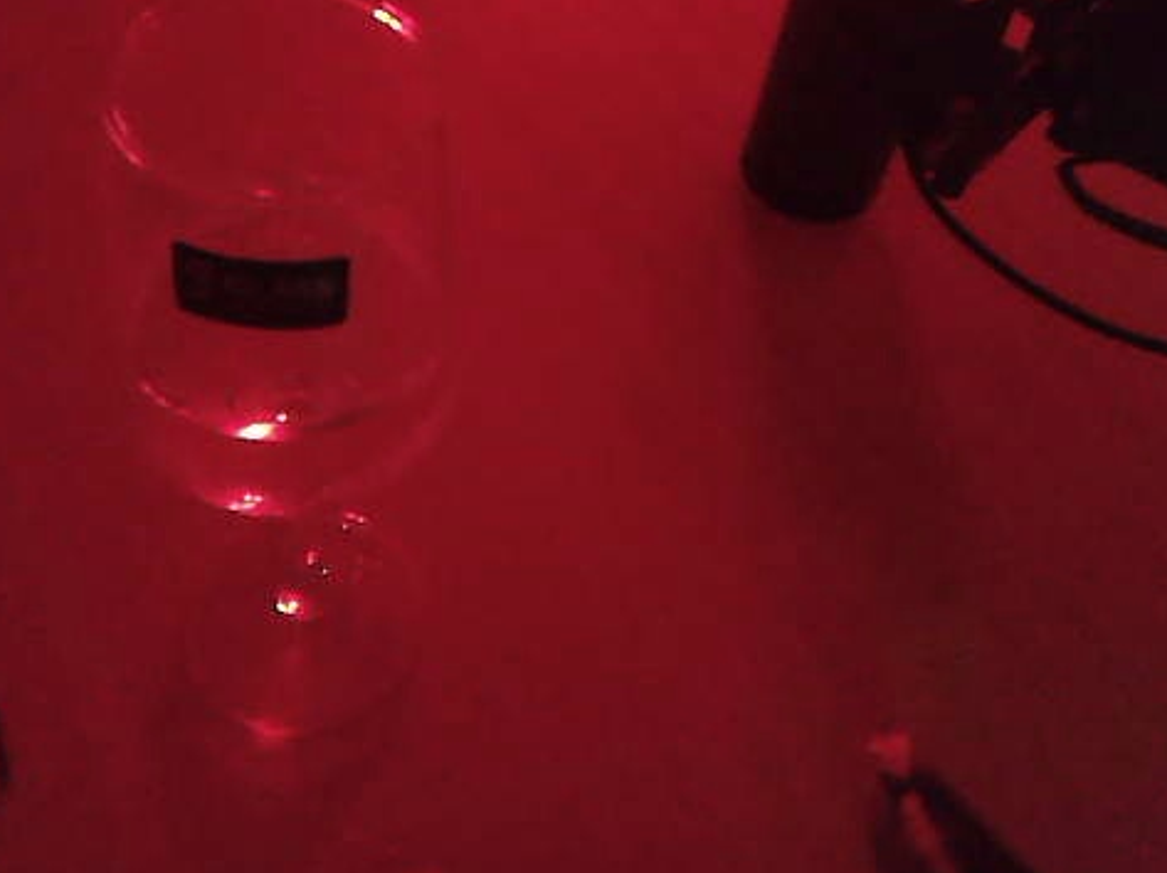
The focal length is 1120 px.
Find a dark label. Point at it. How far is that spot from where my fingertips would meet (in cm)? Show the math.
Where the fingertips would meet: pixel (431, 760), depth ~ 9.5 cm
Dark label: pixel (260, 294), depth ~ 18.6 cm
Forward = object depth - fingertip depth = 18.6 - 9.5 = 9.1 cm
Right of the fingertips ~ -3.8 cm
Down from the fingertips ~ -4.1 cm
Straight-line distance = sqrt(forward**2 + right**2 + down**2) = sqrt(9.1**2 + (-3.8)**2 + (-4.1)**2) = 10.7 cm
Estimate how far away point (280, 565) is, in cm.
37.0
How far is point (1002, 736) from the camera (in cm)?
36.4
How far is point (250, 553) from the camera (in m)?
0.371
